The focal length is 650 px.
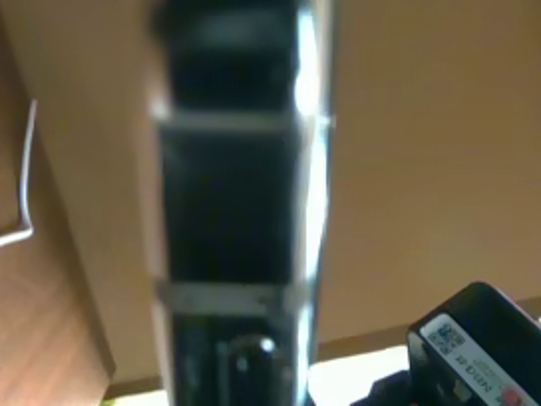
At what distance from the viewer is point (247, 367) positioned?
0.062m

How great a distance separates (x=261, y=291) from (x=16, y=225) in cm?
78.8

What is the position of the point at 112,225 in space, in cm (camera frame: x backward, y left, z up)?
(-94.8, 23.3, -3.3)

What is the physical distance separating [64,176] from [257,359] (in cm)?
92.9

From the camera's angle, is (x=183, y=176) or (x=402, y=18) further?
(x=402, y=18)

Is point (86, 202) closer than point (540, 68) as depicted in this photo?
No

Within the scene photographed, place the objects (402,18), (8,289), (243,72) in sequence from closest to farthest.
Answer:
(243,72) → (8,289) → (402,18)

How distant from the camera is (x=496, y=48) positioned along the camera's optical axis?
857 millimetres

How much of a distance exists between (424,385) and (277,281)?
15.4cm

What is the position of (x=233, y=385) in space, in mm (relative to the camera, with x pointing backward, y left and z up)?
(-62, 4, -17)

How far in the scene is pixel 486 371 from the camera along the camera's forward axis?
0.522ft

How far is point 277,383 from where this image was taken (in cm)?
6.3

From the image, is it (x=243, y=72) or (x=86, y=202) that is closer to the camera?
(x=243, y=72)

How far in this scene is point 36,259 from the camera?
0.817 m

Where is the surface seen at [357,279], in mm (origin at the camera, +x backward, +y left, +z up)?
(-923, -122, -108)

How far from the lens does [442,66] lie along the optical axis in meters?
0.864

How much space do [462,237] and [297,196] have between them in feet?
2.917

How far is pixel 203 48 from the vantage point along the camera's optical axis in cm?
4.8

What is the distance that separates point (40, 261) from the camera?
822mm

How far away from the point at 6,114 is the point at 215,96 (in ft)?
2.842

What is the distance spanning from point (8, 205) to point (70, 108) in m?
0.206

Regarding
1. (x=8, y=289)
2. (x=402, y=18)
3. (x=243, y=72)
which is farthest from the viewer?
(x=402, y=18)

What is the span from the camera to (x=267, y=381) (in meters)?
0.063
